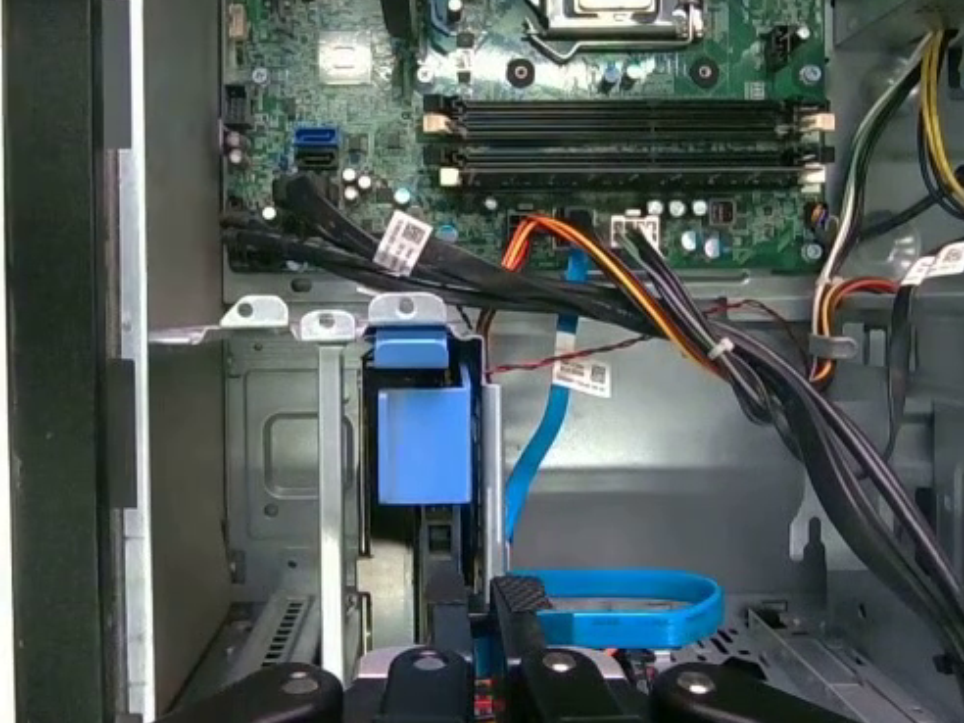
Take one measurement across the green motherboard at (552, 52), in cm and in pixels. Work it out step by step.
True span ~ 24.6 cm
Edges: (224, 52), (823, 52)
Apparent span = 823 - 224 = 599 px
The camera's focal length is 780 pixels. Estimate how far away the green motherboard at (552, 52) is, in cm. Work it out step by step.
Depth = focal length * true span / apparent span = 780 * 24.6 / 599 = 32.0 cm
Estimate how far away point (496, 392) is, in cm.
18.7
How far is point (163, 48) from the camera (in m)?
0.242
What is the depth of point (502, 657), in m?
0.128
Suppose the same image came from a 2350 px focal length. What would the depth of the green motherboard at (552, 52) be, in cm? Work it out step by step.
Depth = focal length * true span / apparent span = 2350 * 24.6 / 599 = 96.5 cm
